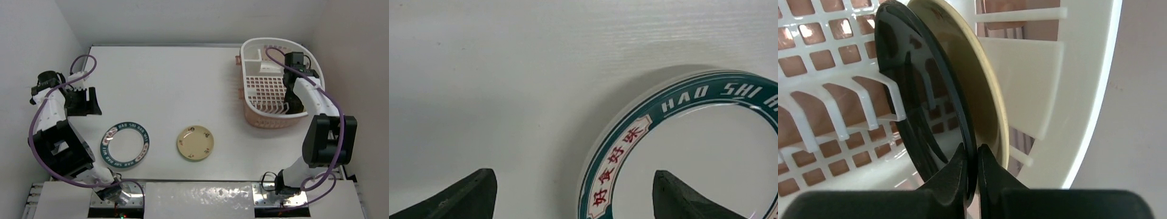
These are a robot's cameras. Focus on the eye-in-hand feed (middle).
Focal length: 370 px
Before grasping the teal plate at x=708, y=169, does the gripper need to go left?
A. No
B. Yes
A.
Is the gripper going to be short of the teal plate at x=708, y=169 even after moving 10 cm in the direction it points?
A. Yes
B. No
B.
